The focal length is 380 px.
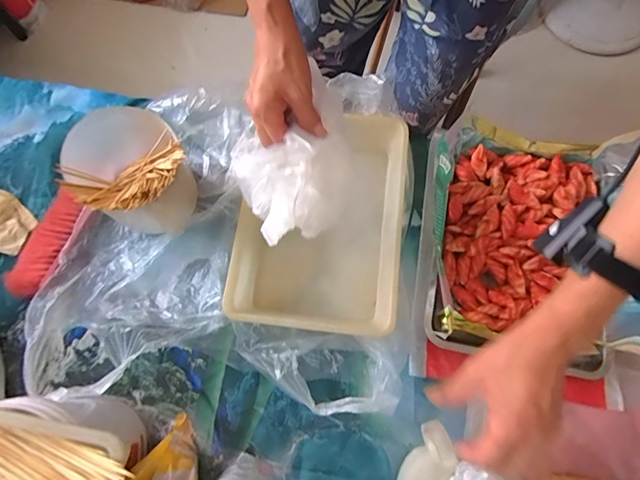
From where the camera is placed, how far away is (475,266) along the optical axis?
63.5 cm

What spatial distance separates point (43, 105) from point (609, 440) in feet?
4.012

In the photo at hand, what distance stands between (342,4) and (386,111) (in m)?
0.199

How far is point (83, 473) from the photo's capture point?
36.5 centimetres

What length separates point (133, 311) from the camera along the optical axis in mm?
642

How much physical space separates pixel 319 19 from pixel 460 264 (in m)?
0.472

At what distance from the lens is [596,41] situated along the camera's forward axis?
1.317m

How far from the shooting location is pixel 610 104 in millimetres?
1385

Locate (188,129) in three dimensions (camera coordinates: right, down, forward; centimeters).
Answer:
(-25.3, -21.3, 73.6)

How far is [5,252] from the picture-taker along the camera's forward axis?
2.300 ft

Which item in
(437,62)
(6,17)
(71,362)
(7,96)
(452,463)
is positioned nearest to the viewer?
(452,463)

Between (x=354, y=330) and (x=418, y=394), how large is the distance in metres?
0.146

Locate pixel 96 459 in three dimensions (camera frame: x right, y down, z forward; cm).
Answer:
(-21.3, 21.1, 36.8)

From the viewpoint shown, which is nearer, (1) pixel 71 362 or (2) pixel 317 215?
(2) pixel 317 215

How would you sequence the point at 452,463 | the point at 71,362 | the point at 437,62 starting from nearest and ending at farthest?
the point at 452,463
the point at 437,62
the point at 71,362

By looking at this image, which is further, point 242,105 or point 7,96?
point 7,96

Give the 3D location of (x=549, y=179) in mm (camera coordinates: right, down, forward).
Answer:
(402, -106, 648)

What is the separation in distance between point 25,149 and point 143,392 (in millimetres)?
545

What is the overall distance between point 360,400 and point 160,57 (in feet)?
4.860

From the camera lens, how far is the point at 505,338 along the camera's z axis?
0.330 meters

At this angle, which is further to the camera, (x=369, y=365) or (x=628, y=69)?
(x=628, y=69)

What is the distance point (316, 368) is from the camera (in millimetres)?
626

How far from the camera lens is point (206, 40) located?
1411mm
